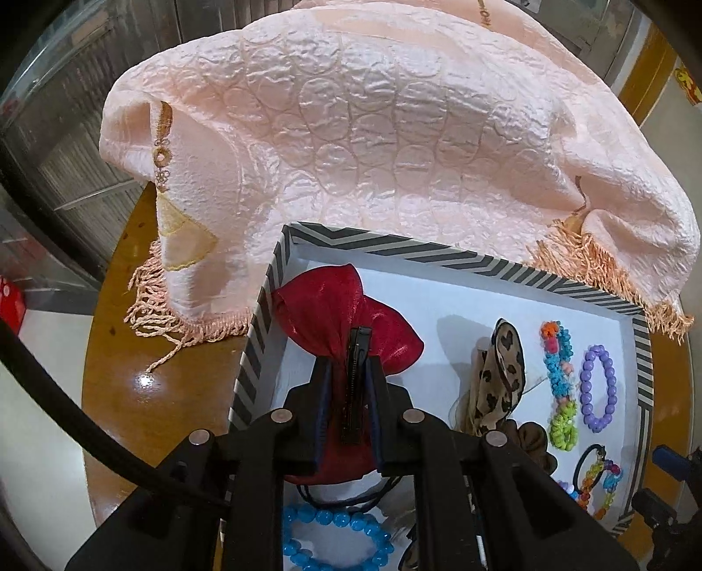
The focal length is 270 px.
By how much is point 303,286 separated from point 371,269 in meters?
0.053

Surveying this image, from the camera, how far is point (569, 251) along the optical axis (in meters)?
0.195

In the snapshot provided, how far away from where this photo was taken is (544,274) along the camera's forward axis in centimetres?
14.0

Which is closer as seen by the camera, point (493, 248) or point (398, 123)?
point (398, 123)

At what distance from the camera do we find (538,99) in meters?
0.119

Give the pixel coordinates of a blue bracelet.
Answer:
(332, 540)

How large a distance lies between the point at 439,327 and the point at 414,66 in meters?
0.152

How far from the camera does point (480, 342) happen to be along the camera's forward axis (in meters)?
0.155

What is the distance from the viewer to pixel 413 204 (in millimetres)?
193

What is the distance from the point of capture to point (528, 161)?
14.3cm

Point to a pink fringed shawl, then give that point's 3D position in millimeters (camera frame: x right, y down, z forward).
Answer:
[374, 113], at (13, -103, 129)

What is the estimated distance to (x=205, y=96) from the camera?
11.6 cm

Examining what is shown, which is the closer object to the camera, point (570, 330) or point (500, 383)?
point (500, 383)

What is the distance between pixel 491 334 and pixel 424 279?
5.8 centimetres

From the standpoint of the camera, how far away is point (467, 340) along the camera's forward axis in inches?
6.09

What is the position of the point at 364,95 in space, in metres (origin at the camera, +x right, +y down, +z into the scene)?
(0.007, -0.108, 0.117)

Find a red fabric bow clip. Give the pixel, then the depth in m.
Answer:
[337, 308], 0.125 m

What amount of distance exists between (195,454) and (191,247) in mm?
108

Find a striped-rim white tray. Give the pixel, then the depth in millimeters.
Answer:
(394,251), 145 millimeters

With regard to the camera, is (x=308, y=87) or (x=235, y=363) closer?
(x=308, y=87)

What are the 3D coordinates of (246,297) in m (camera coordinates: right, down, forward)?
(-0.063, 0.001, 0.154)
